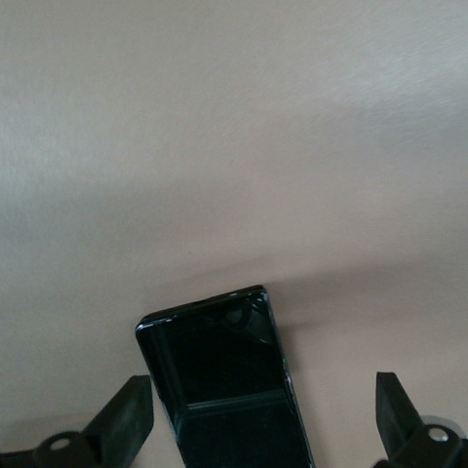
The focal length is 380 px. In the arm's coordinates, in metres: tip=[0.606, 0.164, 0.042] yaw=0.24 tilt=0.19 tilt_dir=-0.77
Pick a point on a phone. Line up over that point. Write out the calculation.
Phone: at (214, 356)
Spot straight below the gripper: (262, 335)
Gap right in the picture ≈ -0.026 m
Gap up in the picture ≈ -0.011 m
Picture right, in the arm's axes = (cos(yaw), sin(yaw)) = (cos(0.24), sin(0.24)) = (0.971, 0.238)
Picture up, in the arm's axes = (-sin(yaw), cos(yaw)) = (-0.238, 0.971)
Move = gap right * picture right + gap up * picture up = -0.026 * (0.971, 0.238) + (-0.011) * (-0.238, 0.971) = (-0.023, -0.017) m
Goal = tip + move = (0.606, 0.164) + (-0.023, -0.017) = (0.583, 0.147) m
Length of the move = sqrt((-0.023)^2 + (-0.017)^2) = 0.029 m
Lined up before moving (within 0.02 m)? 0.029 >= 0.02, so no
